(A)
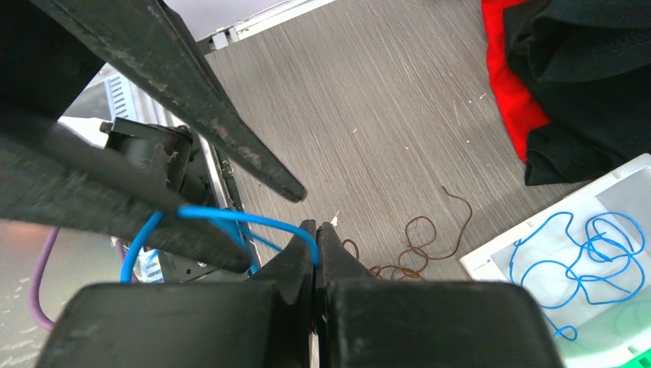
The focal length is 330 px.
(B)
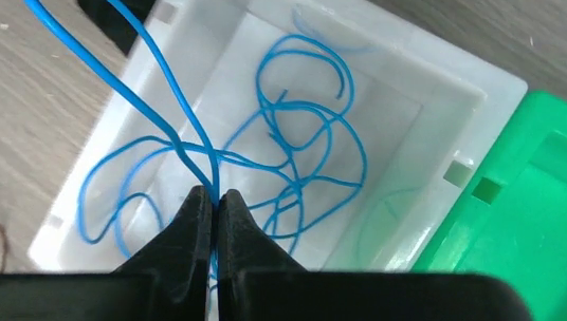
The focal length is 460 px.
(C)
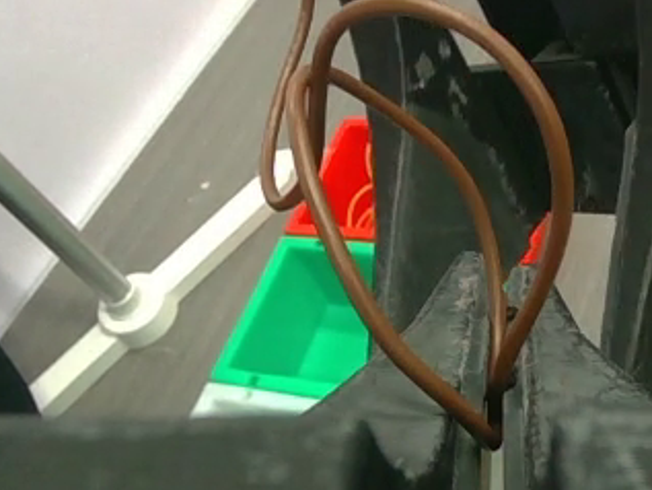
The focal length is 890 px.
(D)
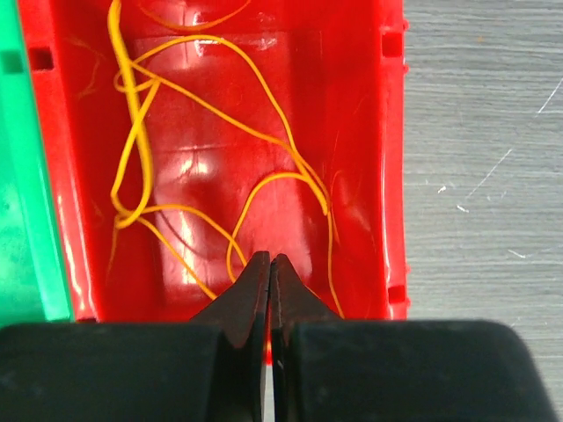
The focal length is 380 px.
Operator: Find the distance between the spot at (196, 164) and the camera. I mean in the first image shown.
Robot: It's roughly 17.1 in from the lens.
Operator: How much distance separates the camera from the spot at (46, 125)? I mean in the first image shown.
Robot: Looks like 3.0 in.
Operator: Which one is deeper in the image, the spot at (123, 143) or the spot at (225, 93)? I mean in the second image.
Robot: It would be the spot at (225, 93).
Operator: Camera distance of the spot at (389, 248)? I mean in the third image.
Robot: About 8.6 in.
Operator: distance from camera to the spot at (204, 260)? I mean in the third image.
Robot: It's 31.1 in away.
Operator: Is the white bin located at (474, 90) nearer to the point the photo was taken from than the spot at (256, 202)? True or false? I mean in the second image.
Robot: True.
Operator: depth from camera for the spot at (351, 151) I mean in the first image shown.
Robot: Roughly 16.5 in.
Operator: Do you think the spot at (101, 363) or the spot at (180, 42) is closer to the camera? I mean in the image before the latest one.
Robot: Should be the spot at (101, 363).
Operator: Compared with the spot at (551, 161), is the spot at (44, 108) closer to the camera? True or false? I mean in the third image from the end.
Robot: False.
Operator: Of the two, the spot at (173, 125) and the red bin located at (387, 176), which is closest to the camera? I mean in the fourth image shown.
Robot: Should be the red bin located at (387, 176).
